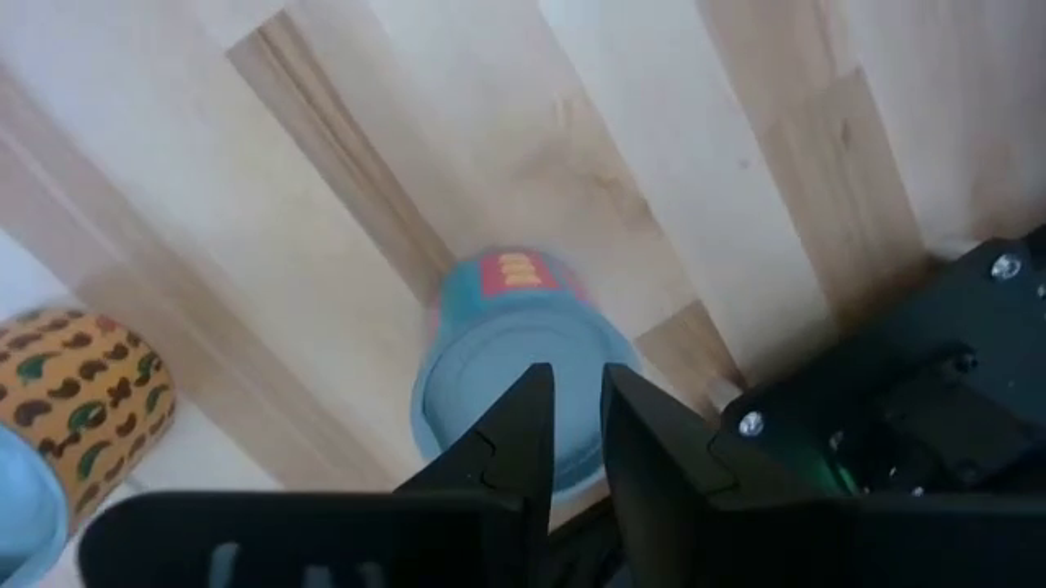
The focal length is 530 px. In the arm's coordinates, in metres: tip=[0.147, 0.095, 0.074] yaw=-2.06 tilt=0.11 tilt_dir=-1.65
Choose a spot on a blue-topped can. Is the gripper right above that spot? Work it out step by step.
Blue-topped can: pixel (487, 366)
Where the gripper would land: (555, 326)
Error right in the image ≈ -0.018 m
Error up in the image ≈ -0.011 m
Image right, in the arm's axes = (cos(yaw), sin(yaw)) = (cos(-2.06), sin(-2.06)) = (-0.470, -0.883)
Image up, in the arm's axes = (-sin(yaw), cos(yaw)) = (0.883, -0.470)
Move = error right × image right + error up × image up = -0.018 × (-0.470, -0.883) + (-0.011) × (0.883, -0.470) = (-0.001, 0.021) m
Target = tip + move = (0.147, 0.095) + (-0.001, 0.021) = (0.146, 0.116) m
Distance to move = √((-0.001)² + 0.021²) = 0.021 m
Lined up (within 0.02 m)? 0.021 ≥ 0.02, so no
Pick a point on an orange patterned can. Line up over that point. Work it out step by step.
Orange patterned can: pixel (74, 407)
Where the gripper would land: (555, 326)
Error right in the image ≈ -0.133 m
Error up in the image ≈ -0.023 m
Image right, in the arm's axes = (cos(yaw), sin(yaw)) = (cos(-2.06), sin(-2.06)) = (-0.470, -0.883)
Image up, in the arm's axes = (-sin(yaw), cos(yaw)) = (0.883, -0.470)
Move = error right × image right + error up × image up = -0.133 × (-0.470, -0.883) + (-0.023) × (0.883, -0.470) = (0.042, 0.128) m
Target = tip + move = (0.147, 0.095) + (0.042, 0.128) = (0.189, 0.223) m
Distance to move = √(0.042² + 0.128²) = 0.135 m
Lined up before moving (within 0.02 m)? 0.135 ≥ 0.02, so no
